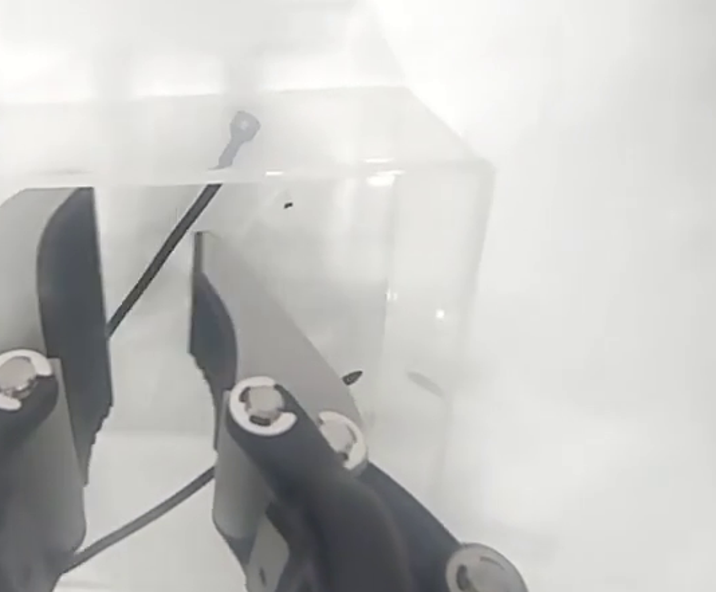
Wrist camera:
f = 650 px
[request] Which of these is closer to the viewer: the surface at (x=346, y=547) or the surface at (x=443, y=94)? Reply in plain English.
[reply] The surface at (x=346, y=547), I think.
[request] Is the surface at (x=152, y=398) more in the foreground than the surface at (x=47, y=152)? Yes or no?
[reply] No.
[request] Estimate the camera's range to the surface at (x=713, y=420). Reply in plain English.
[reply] The depth is 179 mm.
